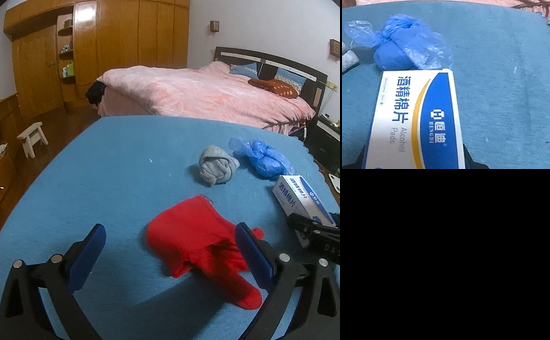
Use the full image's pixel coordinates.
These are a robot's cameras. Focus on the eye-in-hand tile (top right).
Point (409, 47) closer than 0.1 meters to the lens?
no
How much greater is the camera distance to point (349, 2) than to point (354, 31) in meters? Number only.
0.754
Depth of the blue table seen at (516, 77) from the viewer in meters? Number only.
0.178
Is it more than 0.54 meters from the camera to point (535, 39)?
no
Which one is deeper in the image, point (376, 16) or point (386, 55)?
point (376, 16)
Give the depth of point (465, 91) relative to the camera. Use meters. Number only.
0.162
